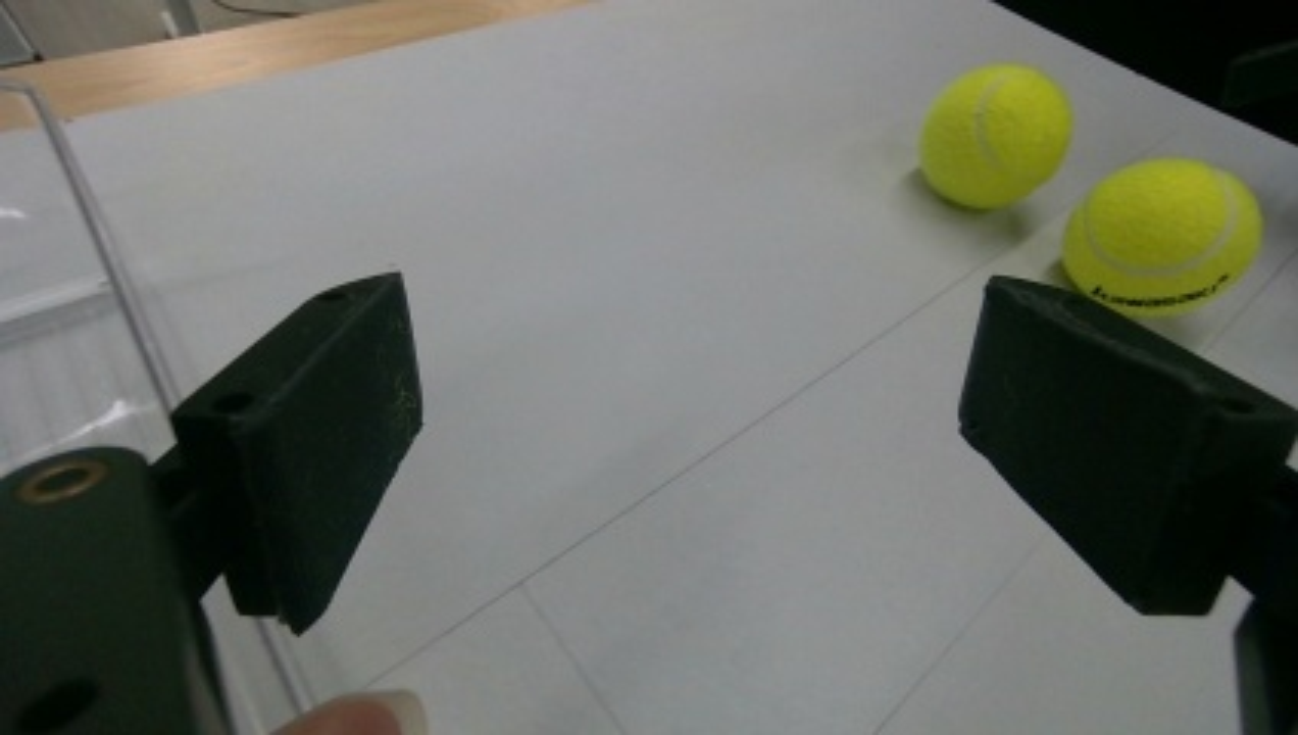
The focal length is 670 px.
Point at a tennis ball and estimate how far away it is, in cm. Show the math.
Location: (999, 127)
Endpoints: (994, 65), (994, 206)
Apparent span = 206 - 65 = 141 px
Physical span ≈ 6.4 cm
Depth = focal length * physical span / apparent span = 670 * 6.4 / 141 = 30.4 cm
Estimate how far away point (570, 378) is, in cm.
24.0
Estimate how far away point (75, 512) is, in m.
0.058
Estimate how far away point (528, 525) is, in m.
0.202
